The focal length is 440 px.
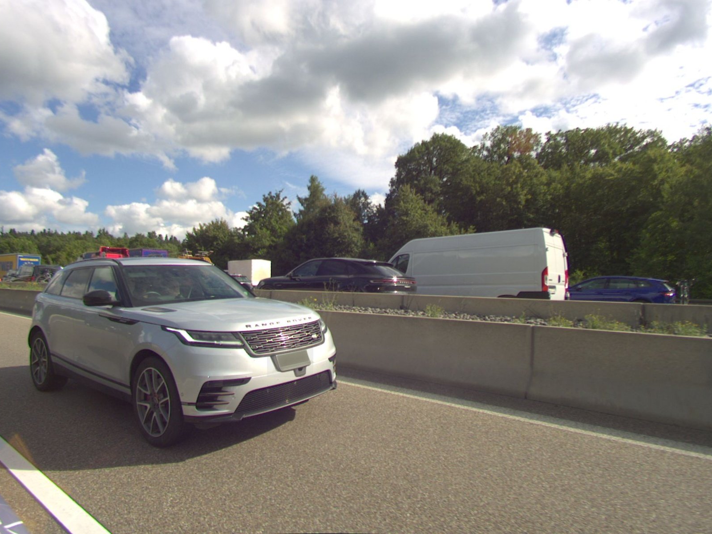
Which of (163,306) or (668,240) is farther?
(668,240)

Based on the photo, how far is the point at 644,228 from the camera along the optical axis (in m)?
38.4

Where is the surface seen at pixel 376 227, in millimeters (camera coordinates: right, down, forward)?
(2601, -5118, 59584)

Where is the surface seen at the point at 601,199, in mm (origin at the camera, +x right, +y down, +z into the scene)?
(22364, -5999, 41995)

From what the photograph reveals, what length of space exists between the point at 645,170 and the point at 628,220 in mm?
4699

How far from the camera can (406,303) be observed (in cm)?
781

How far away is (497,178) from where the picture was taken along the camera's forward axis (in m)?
53.4

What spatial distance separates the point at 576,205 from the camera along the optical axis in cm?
4310

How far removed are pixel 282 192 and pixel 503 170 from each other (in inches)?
1071

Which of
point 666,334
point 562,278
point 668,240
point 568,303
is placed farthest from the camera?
point 668,240

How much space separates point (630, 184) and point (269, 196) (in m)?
39.4

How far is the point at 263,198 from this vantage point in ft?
186

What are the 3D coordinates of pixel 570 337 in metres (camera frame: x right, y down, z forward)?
(2.37, 0.76, 5.09)

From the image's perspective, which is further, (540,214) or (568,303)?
(540,214)

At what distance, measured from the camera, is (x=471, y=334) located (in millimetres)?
5797

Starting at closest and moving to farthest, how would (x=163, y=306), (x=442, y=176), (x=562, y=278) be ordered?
(x=163, y=306), (x=562, y=278), (x=442, y=176)

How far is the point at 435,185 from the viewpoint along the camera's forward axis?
54600 mm

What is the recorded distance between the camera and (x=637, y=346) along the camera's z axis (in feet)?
15.5

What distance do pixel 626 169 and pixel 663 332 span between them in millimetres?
44171

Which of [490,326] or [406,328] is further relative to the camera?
[406,328]

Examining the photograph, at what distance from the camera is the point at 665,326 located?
4806 mm

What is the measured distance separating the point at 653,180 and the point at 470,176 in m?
18.4

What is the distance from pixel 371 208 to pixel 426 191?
9743 mm
